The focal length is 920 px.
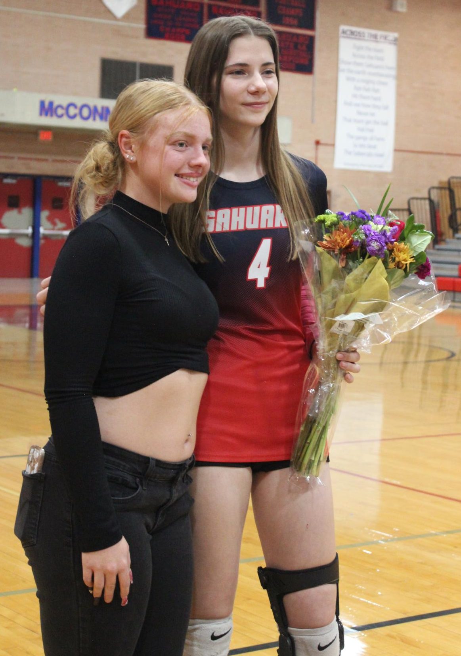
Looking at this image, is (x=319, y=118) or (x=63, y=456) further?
(x=319, y=118)

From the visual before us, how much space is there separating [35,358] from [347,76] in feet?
34.6

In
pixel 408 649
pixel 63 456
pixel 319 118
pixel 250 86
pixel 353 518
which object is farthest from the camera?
pixel 319 118

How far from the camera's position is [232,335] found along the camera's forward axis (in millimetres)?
1875

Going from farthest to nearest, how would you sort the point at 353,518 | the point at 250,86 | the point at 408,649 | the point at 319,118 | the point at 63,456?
the point at 319,118, the point at 353,518, the point at 408,649, the point at 250,86, the point at 63,456

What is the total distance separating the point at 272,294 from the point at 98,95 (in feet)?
44.0

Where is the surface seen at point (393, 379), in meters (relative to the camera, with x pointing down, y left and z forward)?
(0.41, -1.29, 7.30)

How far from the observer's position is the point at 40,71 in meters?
14.2

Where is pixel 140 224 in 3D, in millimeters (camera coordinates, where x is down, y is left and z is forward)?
(-182, 159, 1617)

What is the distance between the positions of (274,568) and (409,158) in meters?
16.1

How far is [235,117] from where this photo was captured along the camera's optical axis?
1895mm

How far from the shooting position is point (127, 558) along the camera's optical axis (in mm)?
1460

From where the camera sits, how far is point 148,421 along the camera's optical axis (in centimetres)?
155

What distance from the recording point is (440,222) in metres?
17.3

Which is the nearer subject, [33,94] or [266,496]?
[266,496]

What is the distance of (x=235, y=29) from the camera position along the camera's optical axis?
6.14 ft

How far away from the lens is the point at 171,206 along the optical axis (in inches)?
69.9

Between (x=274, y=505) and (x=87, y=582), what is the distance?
1.74 feet

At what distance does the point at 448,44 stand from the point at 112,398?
1734 cm

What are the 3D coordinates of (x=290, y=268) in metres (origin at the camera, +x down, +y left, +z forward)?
(-0.12, -0.12, 1.92)

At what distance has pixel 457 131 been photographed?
58.7 feet

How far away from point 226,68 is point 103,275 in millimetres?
640

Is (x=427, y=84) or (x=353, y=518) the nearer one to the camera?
(x=353, y=518)
